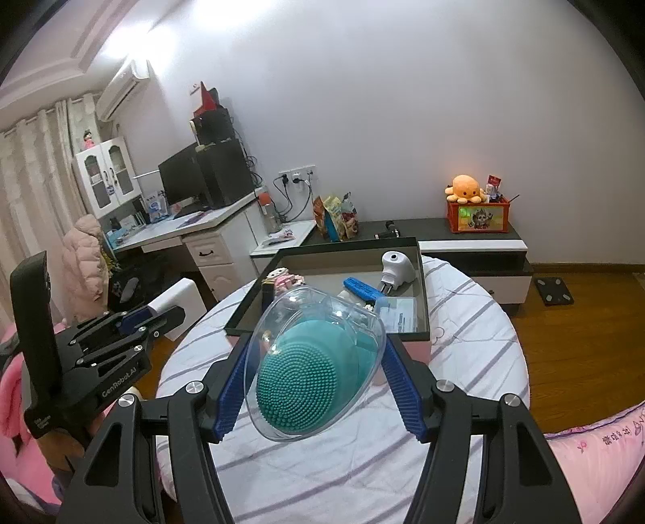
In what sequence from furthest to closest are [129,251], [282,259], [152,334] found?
1. [129,251]
2. [282,259]
3. [152,334]

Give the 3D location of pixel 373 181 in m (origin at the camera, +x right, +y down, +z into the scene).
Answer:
(0.314, -0.537, 1.319)

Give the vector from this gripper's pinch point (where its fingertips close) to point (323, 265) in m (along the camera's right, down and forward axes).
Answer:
(0.010, -0.059, 0.377)

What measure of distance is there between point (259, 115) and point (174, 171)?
75.9 centimetres

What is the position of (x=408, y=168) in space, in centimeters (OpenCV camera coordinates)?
(49.8, -59.2, 120.4)

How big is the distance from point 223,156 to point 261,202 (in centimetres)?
37.8

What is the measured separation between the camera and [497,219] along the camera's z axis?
979 mm

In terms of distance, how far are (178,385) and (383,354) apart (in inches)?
14.36

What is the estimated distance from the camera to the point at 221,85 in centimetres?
118.2

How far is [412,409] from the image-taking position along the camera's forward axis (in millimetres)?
70

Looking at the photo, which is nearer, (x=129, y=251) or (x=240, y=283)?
(x=240, y=283)

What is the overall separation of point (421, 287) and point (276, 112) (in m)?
1.374

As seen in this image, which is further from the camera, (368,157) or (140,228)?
(140,228)

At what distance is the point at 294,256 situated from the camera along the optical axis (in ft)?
1.695

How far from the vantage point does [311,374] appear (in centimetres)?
9.2

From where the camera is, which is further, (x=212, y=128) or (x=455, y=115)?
(x=212, y=128)

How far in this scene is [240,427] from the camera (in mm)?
255

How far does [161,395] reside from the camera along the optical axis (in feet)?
1.032

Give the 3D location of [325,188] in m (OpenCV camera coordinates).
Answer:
(0.049, -0.530, 1.427)

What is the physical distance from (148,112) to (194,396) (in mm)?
2435

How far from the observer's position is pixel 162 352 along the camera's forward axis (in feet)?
4.929

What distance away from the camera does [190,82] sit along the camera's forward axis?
1.202 meters

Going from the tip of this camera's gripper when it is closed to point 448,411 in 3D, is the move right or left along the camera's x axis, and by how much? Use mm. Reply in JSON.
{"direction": "right", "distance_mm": 39}

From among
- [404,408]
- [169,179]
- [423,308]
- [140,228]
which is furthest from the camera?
[140,228]

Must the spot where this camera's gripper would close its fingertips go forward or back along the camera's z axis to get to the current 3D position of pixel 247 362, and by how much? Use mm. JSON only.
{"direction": "back", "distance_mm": 34}

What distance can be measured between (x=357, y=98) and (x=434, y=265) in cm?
112.2

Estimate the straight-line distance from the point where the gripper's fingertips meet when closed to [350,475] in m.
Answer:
0.170
